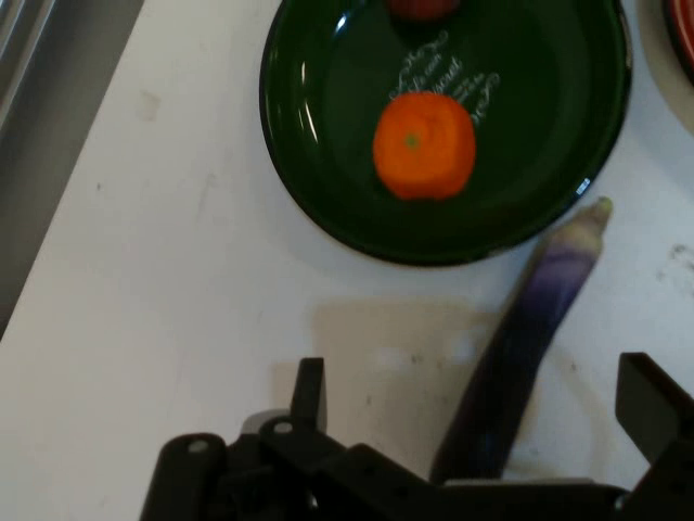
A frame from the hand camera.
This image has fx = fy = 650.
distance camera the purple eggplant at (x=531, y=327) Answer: 37.7 cm
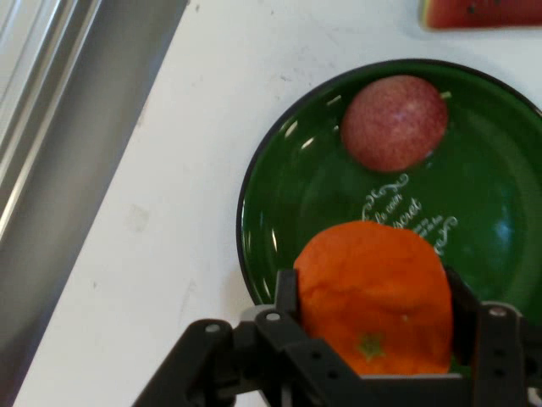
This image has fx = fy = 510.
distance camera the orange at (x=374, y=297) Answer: 15.0 cm
